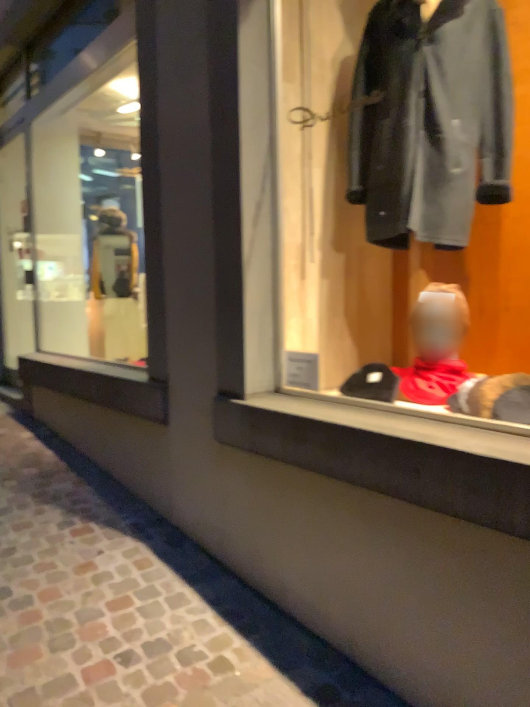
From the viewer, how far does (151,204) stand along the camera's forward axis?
2674 mm

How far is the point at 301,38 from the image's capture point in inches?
90.6

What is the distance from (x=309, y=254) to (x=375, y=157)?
451 millimetres

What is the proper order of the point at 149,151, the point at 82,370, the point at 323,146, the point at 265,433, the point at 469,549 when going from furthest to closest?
the point at 82,370
the point at 149,151
the point at 323,146
the point at 265,433
the point at 469,549

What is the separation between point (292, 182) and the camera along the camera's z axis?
227 cm

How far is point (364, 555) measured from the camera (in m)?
1.77

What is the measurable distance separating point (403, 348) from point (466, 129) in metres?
0.88

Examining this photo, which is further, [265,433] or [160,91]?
[160,91]

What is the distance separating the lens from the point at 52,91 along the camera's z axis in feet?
12.8

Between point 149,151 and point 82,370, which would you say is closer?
point 149,151

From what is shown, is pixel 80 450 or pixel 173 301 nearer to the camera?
pixel 173 301

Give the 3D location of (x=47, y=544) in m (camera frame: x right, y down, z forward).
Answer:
(-0.92, 0.84, 2.51)

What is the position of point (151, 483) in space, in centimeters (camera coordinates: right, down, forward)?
(-55, 67, 289)

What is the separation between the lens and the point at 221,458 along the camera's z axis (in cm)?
236

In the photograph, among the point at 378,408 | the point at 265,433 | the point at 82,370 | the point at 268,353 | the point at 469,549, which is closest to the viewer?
the point at 469,549

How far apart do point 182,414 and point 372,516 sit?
42.8 inches

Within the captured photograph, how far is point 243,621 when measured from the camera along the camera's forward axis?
79.6 inches

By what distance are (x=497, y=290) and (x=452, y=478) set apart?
3.77ft

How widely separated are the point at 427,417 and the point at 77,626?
1.35 metres

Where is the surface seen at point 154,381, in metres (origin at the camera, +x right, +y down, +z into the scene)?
(-0.51, 0.16, 2.75)

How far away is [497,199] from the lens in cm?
228

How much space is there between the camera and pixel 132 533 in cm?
261

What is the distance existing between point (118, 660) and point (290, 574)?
62 centimetres
